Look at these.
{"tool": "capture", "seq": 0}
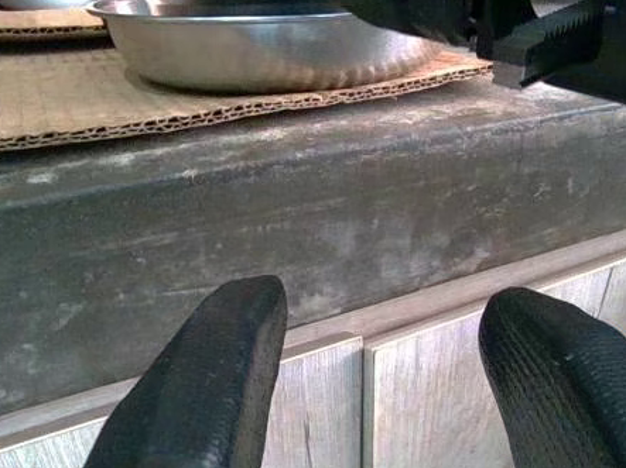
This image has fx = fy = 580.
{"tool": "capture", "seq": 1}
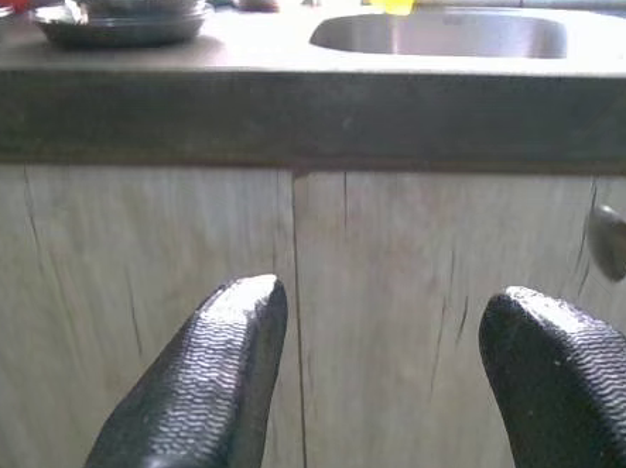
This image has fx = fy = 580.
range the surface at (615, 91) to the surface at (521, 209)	12.5 cm
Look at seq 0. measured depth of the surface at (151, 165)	19.2 cm
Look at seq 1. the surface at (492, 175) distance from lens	50.0 cm
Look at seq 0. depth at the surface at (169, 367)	7.1 cm
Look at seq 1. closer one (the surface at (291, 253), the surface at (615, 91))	The surface at (615, 91)
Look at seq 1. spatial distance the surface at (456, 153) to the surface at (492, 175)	4.4 cm
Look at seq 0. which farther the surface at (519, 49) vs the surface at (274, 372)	The surface at (519, 49)
